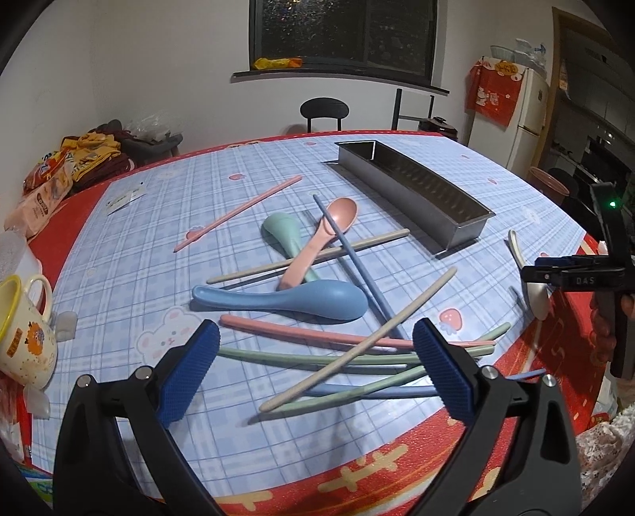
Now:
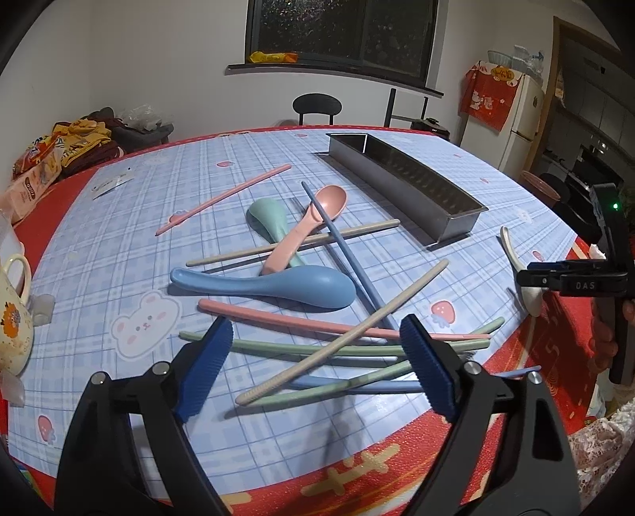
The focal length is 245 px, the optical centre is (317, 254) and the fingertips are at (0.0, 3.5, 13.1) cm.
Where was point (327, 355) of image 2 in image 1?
[342, 364]
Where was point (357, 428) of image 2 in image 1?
[369, 431]
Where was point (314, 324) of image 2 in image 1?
[329, 336]
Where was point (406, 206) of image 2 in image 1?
[415, 214]
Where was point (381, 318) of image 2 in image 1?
[391, 328]
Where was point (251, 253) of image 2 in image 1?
[268, 269]
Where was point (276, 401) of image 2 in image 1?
[295, 407]
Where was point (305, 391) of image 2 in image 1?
[322, 398]
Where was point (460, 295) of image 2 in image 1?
[467, 302]
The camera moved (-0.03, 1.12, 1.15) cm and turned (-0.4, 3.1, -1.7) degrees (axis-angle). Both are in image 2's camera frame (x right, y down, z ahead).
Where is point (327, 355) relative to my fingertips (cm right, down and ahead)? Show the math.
Match in image 1: (342, 364)
Lens distortion: small
With the camera's turn undone = (342, 364) rotated by (0.4, -3.1, 1.7) degrees = (325, 362)
Disparity in y = 362 − 355 = 7 px, too small to triangulate
Depth ≈ 13.5 cm
Right of the camera ≈ 0.6 cm
Down from the camera ≈ 5.9 cm
From the fingertips = (right, down, depth) − fingertips = (0.6, 5.9, 13.5) − (0.0, 3.5, 13.1) = (0.6, 2.4, 0.4) cm
Is that point where the fingertips would close? no
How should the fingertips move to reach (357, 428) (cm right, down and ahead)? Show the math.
Match in image 1: (369, 431)
Lens distortion: too large to triangulate
Depth ≈ 11.7 cm
Right of the camera ≈ 2.4 cm
Down from the camera ≈ 10.3 cm
From the fingertips = (right, down, depth) − fingertips = (2.4, 10.3, 11.7) − (0.0, 3.5, 13.1) = (2.4, 6.8, -1.4) cm
Is that point where the fingertips would close? no
